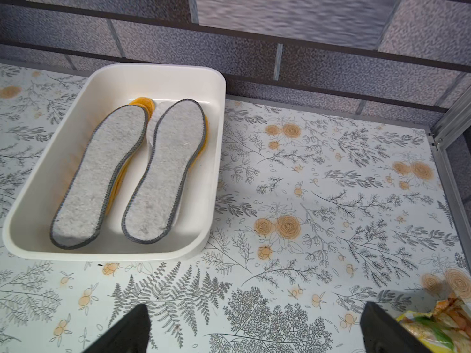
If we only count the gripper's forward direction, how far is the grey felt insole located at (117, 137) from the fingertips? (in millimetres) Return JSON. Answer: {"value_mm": 304}
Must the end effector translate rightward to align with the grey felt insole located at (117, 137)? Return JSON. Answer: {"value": false}
